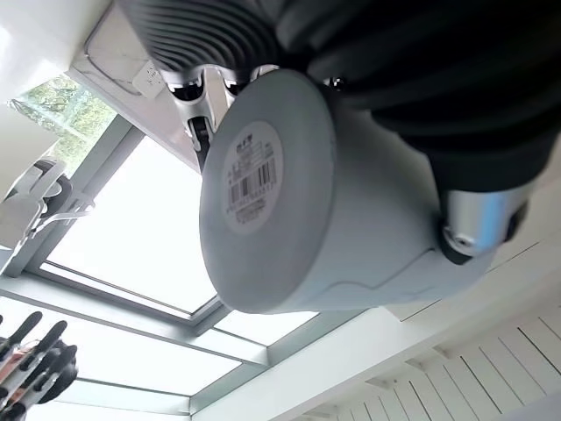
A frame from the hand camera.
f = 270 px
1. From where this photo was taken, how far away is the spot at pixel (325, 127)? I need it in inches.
Approx. 2.8 inches.
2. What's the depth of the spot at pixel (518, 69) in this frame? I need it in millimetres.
Approx. 46 millimetres.
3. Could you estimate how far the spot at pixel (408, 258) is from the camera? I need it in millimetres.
Approx. 92 millimetres.
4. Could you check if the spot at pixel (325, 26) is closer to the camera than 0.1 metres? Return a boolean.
True
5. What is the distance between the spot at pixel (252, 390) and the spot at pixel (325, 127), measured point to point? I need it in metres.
Approx. 3.089 metres.
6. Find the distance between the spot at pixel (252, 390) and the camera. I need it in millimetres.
Approx. 2667 millimetres.
